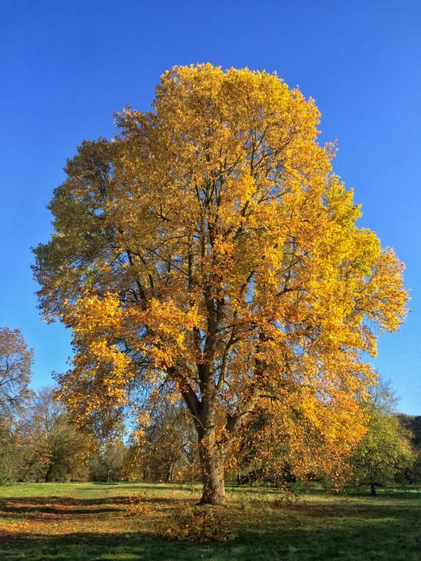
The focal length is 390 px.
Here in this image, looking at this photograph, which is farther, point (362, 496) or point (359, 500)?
point (362, 496)

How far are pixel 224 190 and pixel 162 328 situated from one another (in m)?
6.12

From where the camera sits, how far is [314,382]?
1320 cm

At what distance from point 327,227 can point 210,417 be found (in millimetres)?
8114

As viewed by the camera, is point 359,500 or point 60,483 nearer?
point 359,500

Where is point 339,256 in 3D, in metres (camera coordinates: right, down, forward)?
(4.38, -0.83, 13.22)

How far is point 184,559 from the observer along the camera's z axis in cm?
822

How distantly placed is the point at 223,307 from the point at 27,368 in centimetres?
2207

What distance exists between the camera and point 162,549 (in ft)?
29.5

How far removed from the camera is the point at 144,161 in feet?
48.8

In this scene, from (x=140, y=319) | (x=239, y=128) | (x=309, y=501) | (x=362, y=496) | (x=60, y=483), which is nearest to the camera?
(x=140, y=319)

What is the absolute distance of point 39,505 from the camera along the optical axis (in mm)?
18516

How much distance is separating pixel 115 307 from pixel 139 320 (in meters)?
0.95

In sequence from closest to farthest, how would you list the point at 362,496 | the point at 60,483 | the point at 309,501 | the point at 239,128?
the point at 239,128 → the point at 309,501 → the point at 362,496 → the point at 60,483

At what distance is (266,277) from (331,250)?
2629mm

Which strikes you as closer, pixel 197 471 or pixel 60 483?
pixel 197 471

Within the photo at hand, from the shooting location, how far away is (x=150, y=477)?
15.0 metres

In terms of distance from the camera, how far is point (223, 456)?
13539mm

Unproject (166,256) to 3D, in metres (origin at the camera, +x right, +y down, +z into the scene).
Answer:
(-1.86, -1.00, 16.55)

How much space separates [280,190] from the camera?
16.1 metres

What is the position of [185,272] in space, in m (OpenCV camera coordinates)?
(-1.05, -0.35, 16.48)

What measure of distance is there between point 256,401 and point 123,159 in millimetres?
10711

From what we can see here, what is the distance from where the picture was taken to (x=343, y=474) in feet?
53.2
